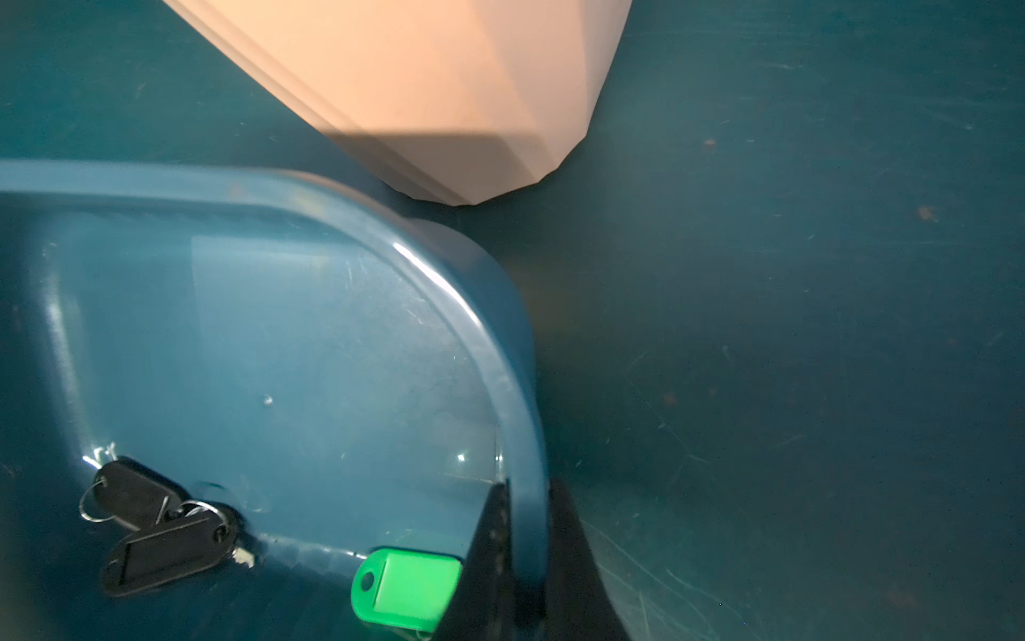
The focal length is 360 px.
the black-tagged key at (183, 546) range from camera (meters): 0.151
the black-tagged key at (183, 546) width, estimated (meters): 0.023
